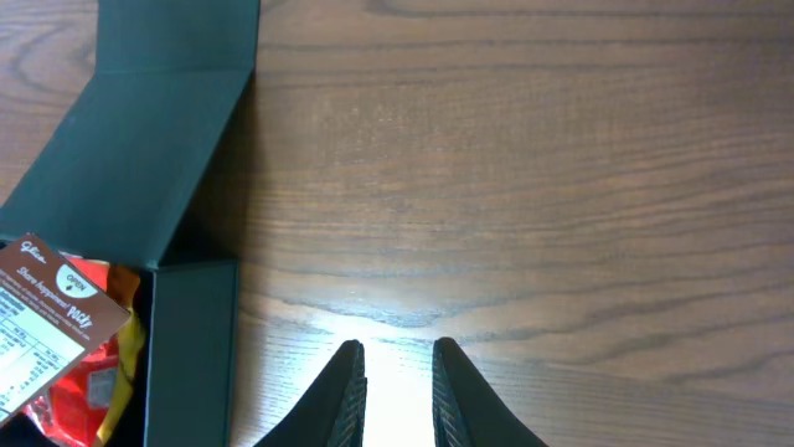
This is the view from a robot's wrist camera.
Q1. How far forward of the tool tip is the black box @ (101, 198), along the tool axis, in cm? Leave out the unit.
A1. 22

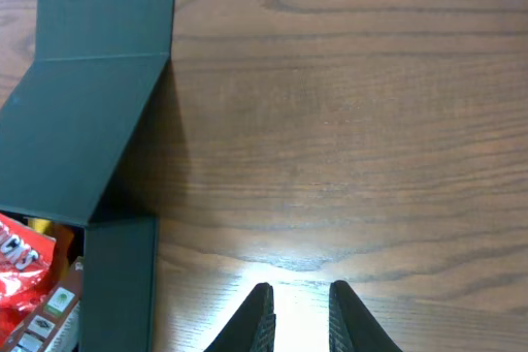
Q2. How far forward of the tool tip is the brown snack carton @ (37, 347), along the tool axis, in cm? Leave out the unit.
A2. 11

